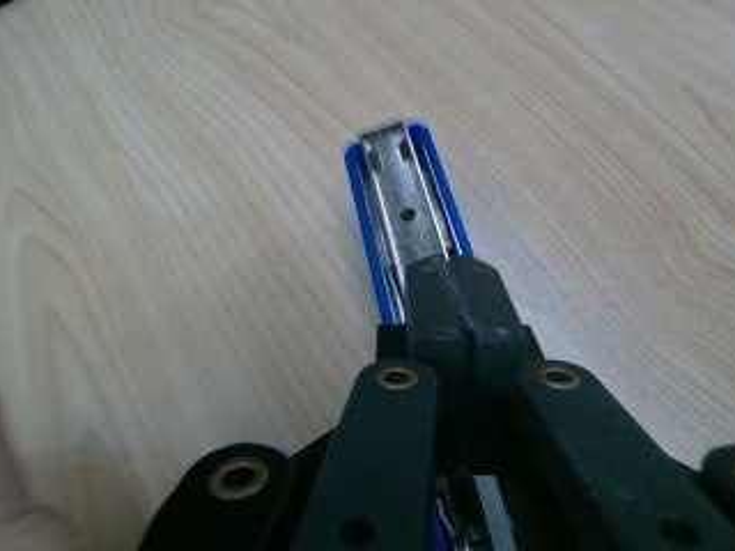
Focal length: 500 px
**What depth does the camera see the spot at pixel (40, 175) at in millimetres? Reply in plain English.**
Looks like 219 mm.

**Depth reading at the spot at pixel (428, 423) in millimetres? Reply in plain English.**
Close to 62 mm.

**does the spot at pixel (713, 515) sit closer to the lens than the spot at pixel (432, 86) does**
Yes.

**How far into the scene is the spot at pixel (527, 182), counting from the camera in millimetres? Reply in plain English.**
Close to 162 mm.

**What's the length of the vector from the spot at pixel (432, 86) to the spot at pixel (40, 175) in millimetres? Reply in plain English.**
167 mm

**Give me the range from the camera to the spot at pixel (97, 460). Give it in millimetres. Reply in plain English.**
Roughly 152 mm from the viewpoint.

**I'm wondering how far the spot at pixel (109, 501) is from the spot at pixel (527, 182). Give it in millimetres. Reply in plain English.**
Around 158 mm, point to point.

